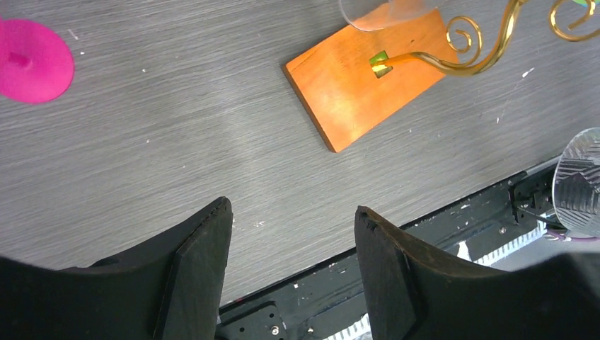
Which is nearer to the camera, would you say: the surface at 448,18 or the surface at 98,23? -> The surface at 98,23
What's the range from the camera to the surface at 290,173? No need to be exact. -> 38 centimeters
Tell me how far into the scene the surface at 387,31 sits, measured from the camera. No need to be exact. -> 37 centimeters
